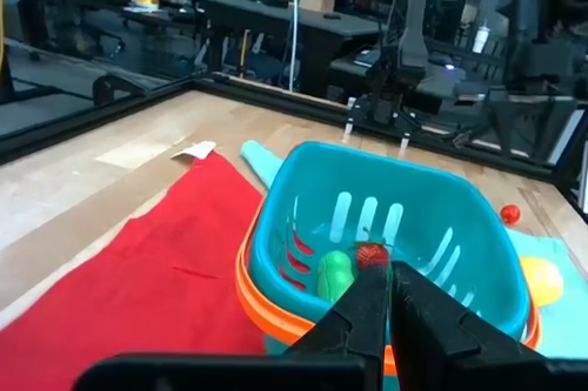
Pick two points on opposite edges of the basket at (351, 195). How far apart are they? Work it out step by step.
Physical span ~ 15.5 cm
Edges: (258, 221), (520, 269)
Apparent span = sqrt((520 - 258)**2 + (269 - 221)**2) = 266 px
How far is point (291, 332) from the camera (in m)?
0.168
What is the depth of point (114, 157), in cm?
42.3
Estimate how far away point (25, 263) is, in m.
0.266
